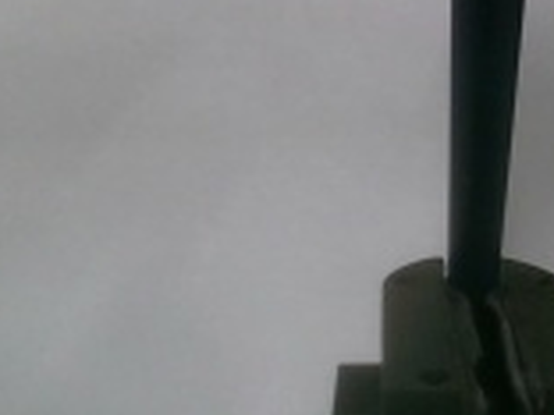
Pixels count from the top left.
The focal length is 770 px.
The straight-line distance between the spot at (474, 239) and the black handle at pixel (481, 65) is 2.2 cm.
The straight-line distance between the spot at (15, 377) and the spot at (502, 363) is 11.7 cm.
The straight-line distance between the spot at (292, 360) and the spot at (19, 26) is 14.0 cm.
